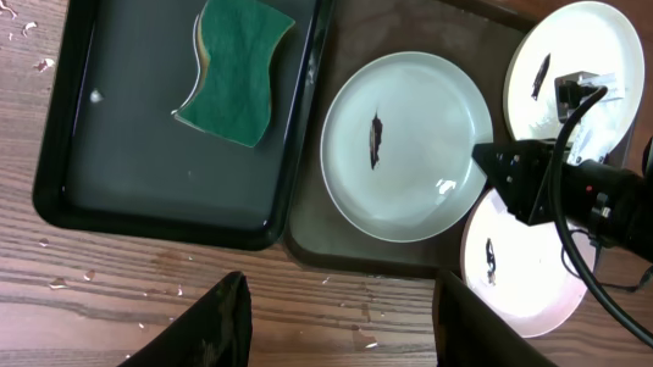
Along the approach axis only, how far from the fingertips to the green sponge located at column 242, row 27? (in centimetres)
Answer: 25.9 cm.
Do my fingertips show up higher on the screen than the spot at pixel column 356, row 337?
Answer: Yes.
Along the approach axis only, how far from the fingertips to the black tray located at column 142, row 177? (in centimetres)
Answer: 21.9 cm.
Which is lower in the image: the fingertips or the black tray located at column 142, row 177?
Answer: The fingertips.
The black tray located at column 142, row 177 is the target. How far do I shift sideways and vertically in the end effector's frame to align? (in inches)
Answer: 6.7 in left and 3.7 in down.
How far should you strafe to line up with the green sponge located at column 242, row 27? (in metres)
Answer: 0.081 m left.
